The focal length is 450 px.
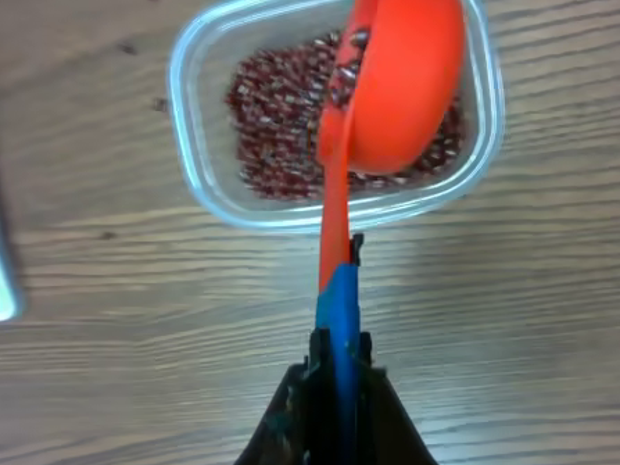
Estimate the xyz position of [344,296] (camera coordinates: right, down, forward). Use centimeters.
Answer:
(0.8, 1.3, 9.6)

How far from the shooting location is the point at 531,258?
0.890ft

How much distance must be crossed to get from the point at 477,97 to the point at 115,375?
31.0cm

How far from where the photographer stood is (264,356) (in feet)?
1.041

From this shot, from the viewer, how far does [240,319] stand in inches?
12.50

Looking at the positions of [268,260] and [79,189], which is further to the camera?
[79,189]

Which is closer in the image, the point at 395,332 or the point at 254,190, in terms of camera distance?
the point at 254,190

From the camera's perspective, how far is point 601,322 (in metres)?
0.267

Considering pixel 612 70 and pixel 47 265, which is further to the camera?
pixel 47 265

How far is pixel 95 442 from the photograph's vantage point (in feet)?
1.162

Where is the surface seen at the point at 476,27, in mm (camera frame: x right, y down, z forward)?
(76, -94, 197)

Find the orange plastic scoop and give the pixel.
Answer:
(395, 74)

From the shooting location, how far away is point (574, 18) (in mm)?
250

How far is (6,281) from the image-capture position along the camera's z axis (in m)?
0.338

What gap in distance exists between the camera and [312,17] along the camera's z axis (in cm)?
23.2

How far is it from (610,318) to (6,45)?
1.457 feet

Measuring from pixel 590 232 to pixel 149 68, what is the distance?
30.4 centimetres

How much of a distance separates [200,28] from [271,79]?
0.055 metres
